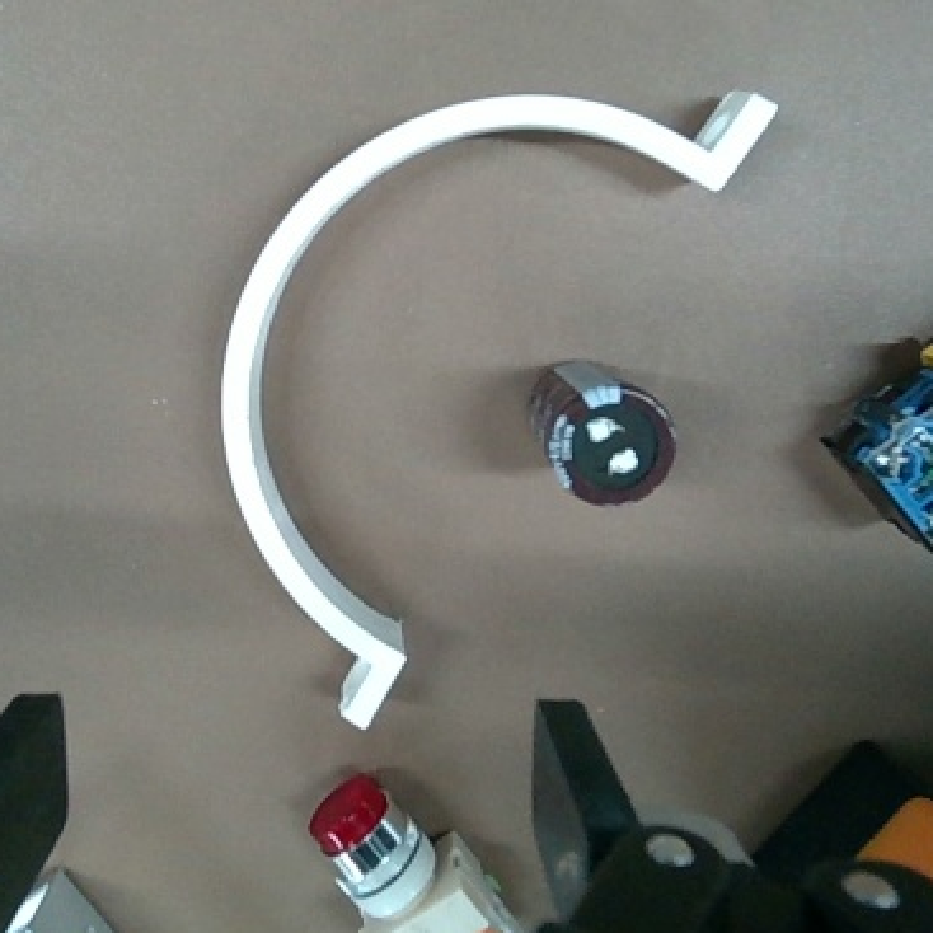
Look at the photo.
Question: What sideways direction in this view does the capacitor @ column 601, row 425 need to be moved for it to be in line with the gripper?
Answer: left

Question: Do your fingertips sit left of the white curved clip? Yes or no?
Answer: yes

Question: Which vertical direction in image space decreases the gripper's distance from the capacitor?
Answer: up

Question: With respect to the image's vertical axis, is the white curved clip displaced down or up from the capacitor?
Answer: up

